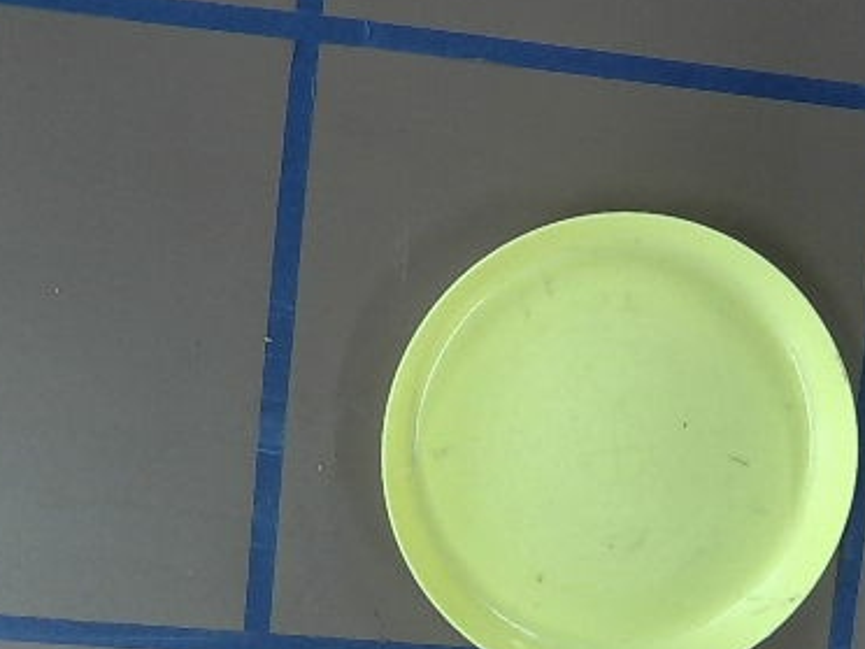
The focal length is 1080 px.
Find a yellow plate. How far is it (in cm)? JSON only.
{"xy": [624, 436], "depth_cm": 42.7}
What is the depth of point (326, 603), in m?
0.425
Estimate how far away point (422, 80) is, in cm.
40.9
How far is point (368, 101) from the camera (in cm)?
40.8
